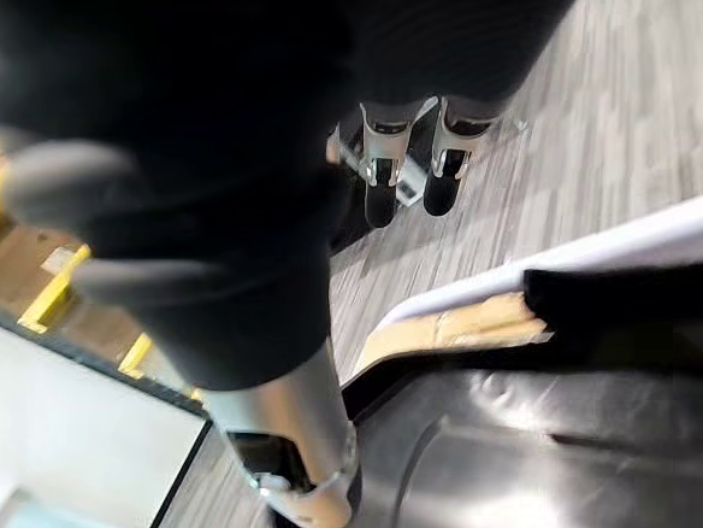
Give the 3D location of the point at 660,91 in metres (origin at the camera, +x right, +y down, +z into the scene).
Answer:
(0.740, -0.414, 0.876)

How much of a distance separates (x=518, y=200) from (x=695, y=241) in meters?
0.986

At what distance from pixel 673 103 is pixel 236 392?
1.142 metres

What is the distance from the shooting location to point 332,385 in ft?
0.256

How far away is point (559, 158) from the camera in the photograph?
102.5 centimetres

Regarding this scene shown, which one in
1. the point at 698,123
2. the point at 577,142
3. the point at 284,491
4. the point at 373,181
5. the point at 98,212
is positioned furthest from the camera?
the point at 577,142

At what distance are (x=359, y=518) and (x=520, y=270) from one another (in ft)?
0.529

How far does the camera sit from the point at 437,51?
6.3 centimetres

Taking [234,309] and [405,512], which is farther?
[405,512]

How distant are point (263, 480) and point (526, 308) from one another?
168 mm

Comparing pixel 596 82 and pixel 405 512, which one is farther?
pixel 596 82

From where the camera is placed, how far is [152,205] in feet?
0.171

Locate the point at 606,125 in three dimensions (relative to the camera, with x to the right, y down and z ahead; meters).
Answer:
(0.657, -0.355, 0.950)

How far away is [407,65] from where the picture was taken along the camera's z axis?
0.065 meters

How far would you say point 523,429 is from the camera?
0.531ft

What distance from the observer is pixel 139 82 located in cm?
4.3

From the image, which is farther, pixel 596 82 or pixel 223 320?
pixel 596 82

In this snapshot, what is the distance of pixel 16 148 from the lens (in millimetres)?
47

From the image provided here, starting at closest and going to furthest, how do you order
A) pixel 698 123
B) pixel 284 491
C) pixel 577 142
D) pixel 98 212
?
pixel 98 212
pixel 284 491
pixel 698 123
pixel 577 142

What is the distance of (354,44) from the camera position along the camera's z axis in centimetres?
5.6

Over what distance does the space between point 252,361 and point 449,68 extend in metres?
0.063

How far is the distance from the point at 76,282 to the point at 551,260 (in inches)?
8.11

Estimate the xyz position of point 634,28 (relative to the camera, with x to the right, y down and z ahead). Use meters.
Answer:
(0.822, -0.682, 1.064)
